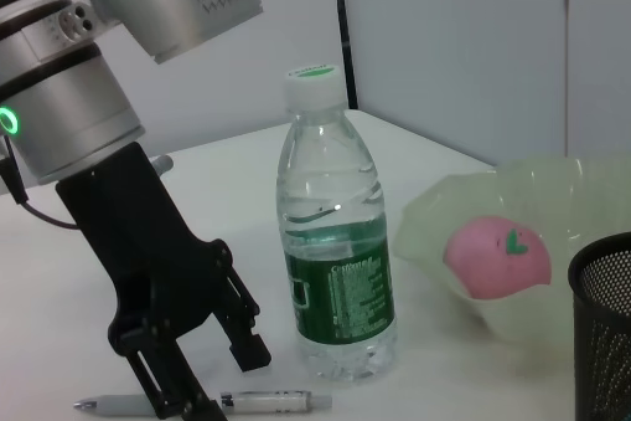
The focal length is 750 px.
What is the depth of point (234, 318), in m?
0.42
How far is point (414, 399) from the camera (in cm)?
42.0
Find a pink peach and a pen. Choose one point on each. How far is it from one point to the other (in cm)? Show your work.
Pink peach: at (497, 256), depth ~ 45.4 cm
Pen: at (267, 402), depth ~ 41.8 cm
Gap across the image ~ 15.6 cm
Depth gap = 45.4 - 41.8 = 3.6 cm
Total distance = sqrt(gap across the image**2 + depth gap**2) = sqrt(15.6**2 + 3.6**2) = 16.0 cm
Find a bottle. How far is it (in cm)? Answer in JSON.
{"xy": [334, 273], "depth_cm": 40.4}
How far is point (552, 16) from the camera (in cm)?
60.4
